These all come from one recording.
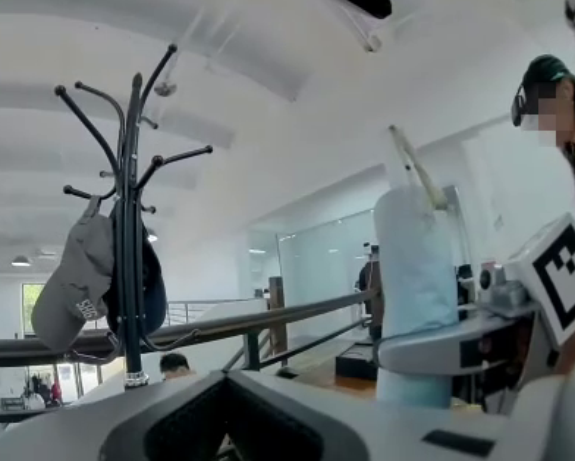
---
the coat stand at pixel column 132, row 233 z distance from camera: 35 cm
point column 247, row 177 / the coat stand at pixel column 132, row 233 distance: 333 cm
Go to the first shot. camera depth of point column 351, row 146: 247 cm
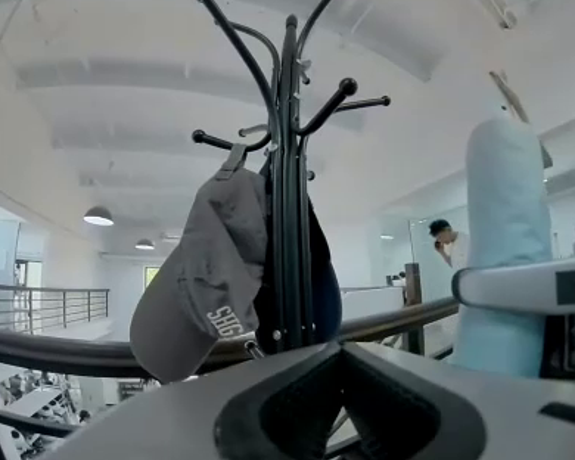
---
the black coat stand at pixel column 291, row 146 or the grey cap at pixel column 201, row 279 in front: the grey cap
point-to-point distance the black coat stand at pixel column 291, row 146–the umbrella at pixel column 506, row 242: 27 cm
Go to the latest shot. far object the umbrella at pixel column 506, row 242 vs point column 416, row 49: point column 416, row 49
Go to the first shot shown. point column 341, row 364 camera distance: 91 cm
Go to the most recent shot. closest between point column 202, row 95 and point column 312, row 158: point column 202, row 95
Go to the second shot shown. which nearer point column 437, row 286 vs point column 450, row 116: point column 450, row 116
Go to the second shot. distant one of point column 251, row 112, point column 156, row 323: point column 251, row 112
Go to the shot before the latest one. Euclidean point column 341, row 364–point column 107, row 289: 98 cm
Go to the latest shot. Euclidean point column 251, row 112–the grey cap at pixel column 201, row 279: 372 cm
